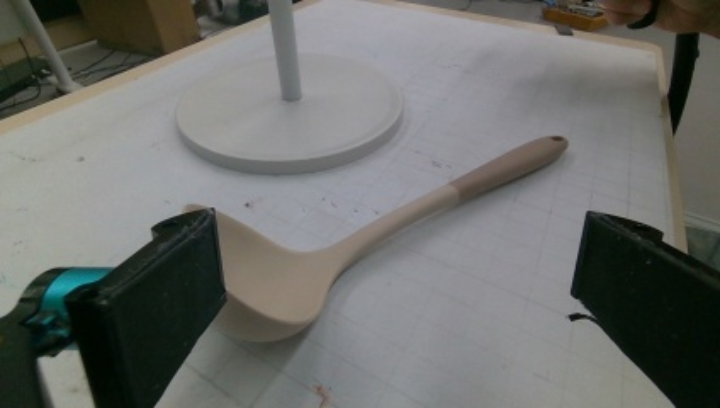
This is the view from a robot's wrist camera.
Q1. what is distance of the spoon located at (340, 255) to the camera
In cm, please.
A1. ~21.3 centimetres

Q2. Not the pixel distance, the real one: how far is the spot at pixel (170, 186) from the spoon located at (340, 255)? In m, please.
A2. ~0.145 metres

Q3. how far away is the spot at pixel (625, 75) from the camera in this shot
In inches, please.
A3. ~17.1 inches

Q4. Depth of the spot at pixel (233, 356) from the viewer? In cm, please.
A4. ~17.2 centimetres

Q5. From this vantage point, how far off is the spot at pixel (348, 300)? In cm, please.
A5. ~19.7 centimetres

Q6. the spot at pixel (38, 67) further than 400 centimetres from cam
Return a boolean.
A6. false

